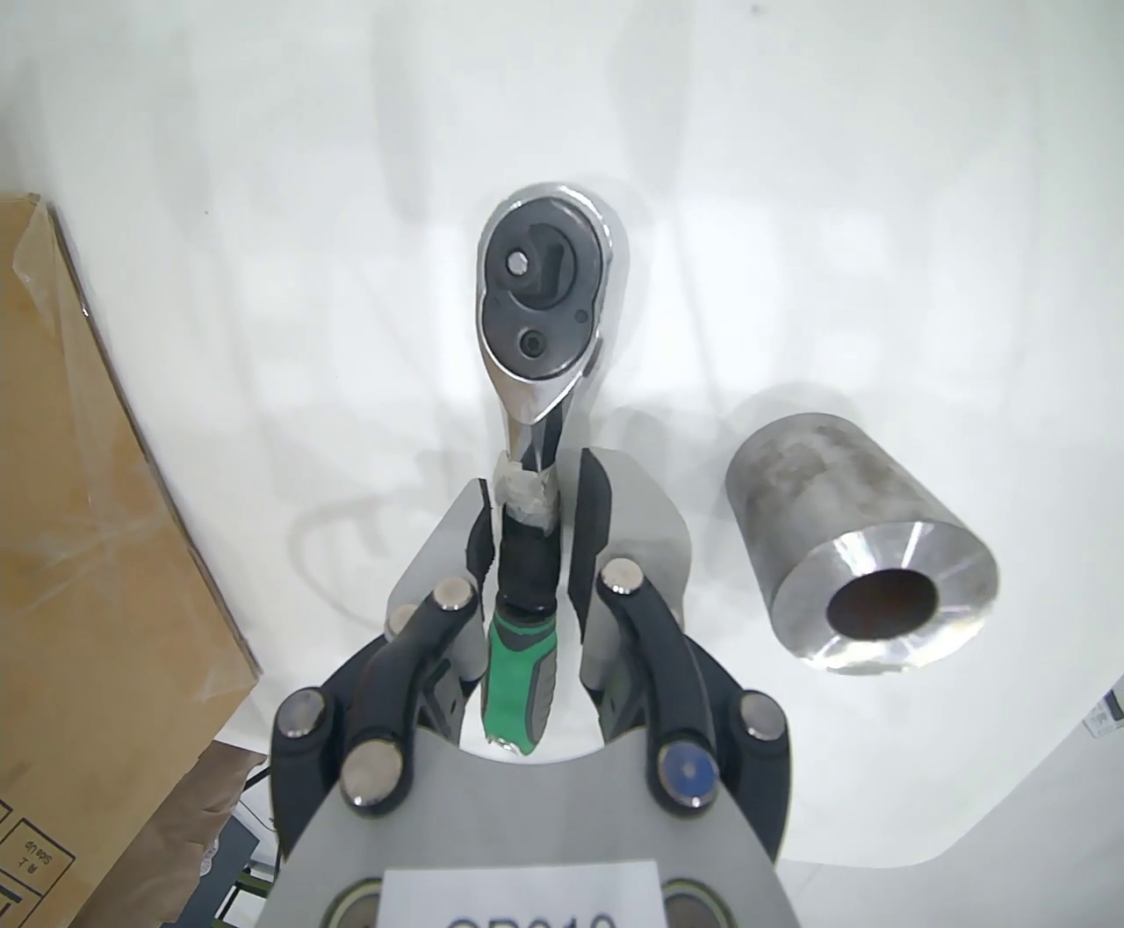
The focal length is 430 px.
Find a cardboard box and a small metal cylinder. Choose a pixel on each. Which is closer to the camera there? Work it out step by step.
Cardboard box: pixel (126, 662), depth ≈ 15.6 cm
Small metal cylinder: pixel (896, 565), depth ≈ 7.1 cm
Compare the depths: 7.1 < 15.6
Closer: small metal cylinder
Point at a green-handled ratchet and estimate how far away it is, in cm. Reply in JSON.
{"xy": [544, 259], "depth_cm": 7.9}
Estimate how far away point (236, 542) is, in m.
0.175
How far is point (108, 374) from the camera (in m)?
0.145
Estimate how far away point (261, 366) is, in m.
0.131
